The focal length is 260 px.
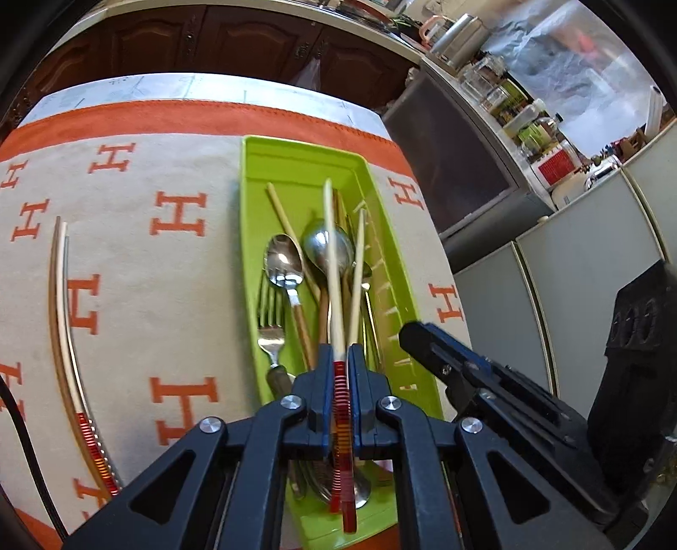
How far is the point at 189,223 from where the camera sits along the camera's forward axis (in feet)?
0.580

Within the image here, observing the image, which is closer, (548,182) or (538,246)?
(538,246)

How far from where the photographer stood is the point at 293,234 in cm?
20.3

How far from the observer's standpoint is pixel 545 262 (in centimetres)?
41.2

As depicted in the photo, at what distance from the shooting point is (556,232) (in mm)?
383

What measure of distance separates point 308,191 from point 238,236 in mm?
86

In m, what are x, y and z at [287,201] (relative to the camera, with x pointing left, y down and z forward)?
(0.045, -0.078, 0.223)

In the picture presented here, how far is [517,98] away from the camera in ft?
1.775

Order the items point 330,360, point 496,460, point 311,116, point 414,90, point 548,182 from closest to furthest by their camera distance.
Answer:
point 496,460 < point 330,360 < point 311,116 < point 548,182 < point 414,90

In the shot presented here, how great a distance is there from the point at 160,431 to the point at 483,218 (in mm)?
666

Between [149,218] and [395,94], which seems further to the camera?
[395,94]

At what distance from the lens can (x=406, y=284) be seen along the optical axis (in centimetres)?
18.6

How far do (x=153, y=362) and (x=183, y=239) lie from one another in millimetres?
93

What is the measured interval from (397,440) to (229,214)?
198mm

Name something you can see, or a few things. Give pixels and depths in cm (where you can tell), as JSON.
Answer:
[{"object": "green tray", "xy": [250, 254]}, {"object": "H-patterned cloth", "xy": [169, 322], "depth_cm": 14.7}, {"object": "pale chopstick", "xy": [332, 262]}, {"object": "fork", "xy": [271, 326], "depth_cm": 17.2}]

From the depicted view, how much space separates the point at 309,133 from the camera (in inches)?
11.03

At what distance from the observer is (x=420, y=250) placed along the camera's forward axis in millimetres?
282

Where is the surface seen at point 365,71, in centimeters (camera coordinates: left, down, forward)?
(-9.9, -74.2, 66.2)
